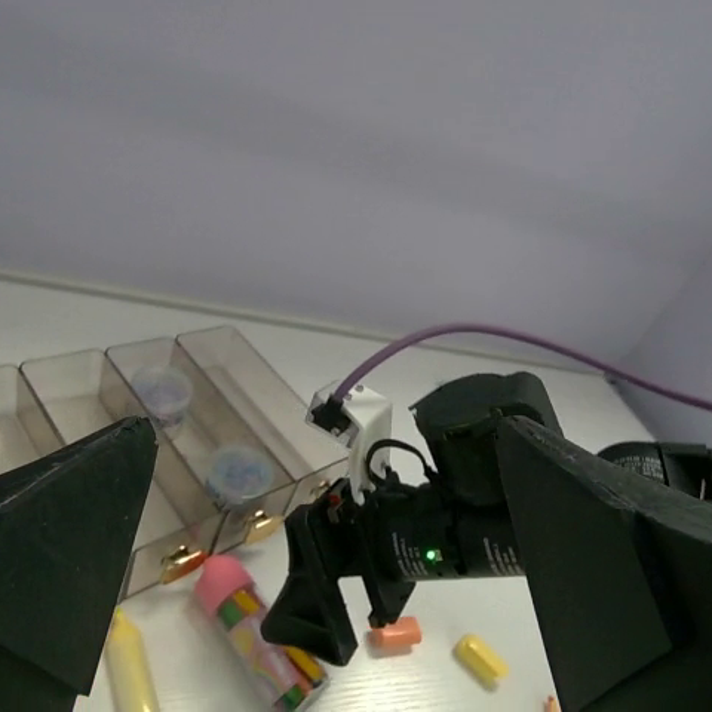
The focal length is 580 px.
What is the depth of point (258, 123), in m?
0.684
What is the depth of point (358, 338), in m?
0.867
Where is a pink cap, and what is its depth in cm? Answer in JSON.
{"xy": [226, 577], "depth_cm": 44.9}
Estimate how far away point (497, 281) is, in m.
0.917
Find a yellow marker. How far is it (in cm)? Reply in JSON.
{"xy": [132, 689], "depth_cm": 39.3}
